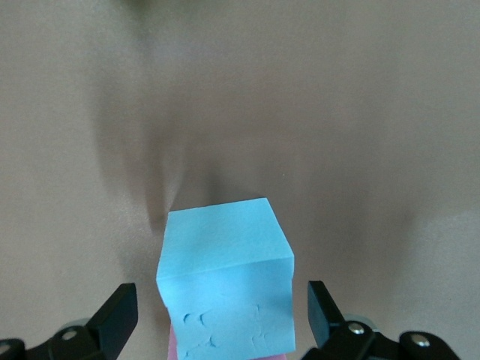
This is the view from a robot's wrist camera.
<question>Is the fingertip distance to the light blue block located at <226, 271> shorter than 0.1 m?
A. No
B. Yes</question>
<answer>B.</answer>
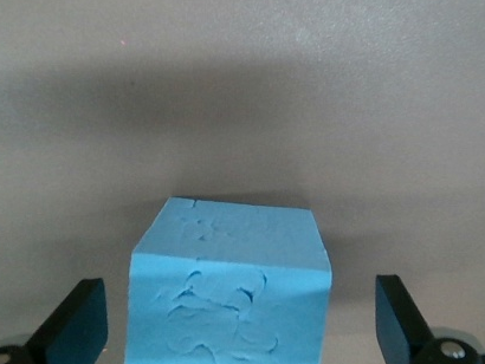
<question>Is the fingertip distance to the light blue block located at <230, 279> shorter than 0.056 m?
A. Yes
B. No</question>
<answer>A.</answer>
